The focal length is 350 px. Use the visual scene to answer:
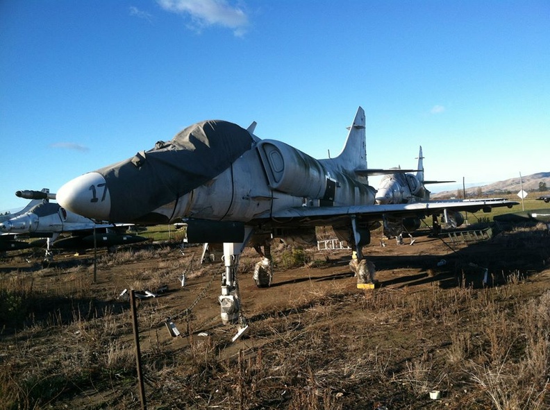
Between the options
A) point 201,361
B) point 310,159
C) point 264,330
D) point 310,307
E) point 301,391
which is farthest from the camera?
point 310,159

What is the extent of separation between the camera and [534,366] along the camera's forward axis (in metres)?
4.19

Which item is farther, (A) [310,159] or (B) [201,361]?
(A) [310,159]

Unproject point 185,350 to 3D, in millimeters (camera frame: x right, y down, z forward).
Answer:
(-1519, 2482, 5996)

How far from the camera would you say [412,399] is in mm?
3922

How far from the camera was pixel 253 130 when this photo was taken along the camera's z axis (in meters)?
9.70

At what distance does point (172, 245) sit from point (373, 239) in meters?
16.9

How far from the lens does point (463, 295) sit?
26.8 feet

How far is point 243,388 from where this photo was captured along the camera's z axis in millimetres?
4004

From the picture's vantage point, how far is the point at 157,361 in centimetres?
553

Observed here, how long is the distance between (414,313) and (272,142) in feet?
16.5

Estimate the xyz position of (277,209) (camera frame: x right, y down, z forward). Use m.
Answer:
(0.06, 0.13, 9.06)

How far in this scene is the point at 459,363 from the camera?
4.69 m

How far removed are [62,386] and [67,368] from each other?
47cm

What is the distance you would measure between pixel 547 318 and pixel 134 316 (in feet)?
21.2

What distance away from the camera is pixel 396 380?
4309mm

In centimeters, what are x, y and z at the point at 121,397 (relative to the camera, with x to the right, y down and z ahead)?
(-193, 242, 443)

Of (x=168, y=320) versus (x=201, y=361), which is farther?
(x=168, y=320)

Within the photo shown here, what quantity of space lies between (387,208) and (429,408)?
21.5ft

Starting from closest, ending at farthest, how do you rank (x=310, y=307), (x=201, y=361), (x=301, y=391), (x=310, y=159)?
(x=301, y=391) → (x=201, y=361) → (x=310, y=307) → (x=310, y=159)

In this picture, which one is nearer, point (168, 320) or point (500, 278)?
point (168, 320)

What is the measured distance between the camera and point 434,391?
399 cm

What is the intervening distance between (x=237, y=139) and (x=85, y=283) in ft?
31.6
